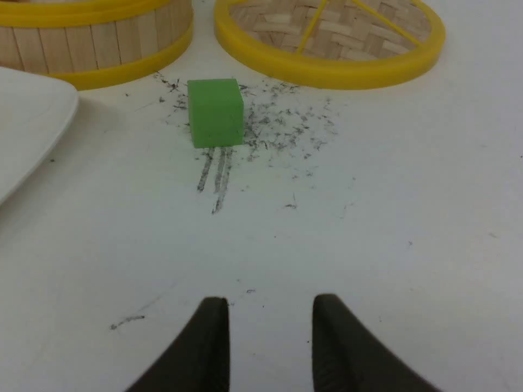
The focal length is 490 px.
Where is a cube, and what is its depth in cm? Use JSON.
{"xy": [216, 104], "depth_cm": 32.5}
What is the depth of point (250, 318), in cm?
24.6
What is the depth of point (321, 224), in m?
0.296
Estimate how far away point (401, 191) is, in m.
0.321
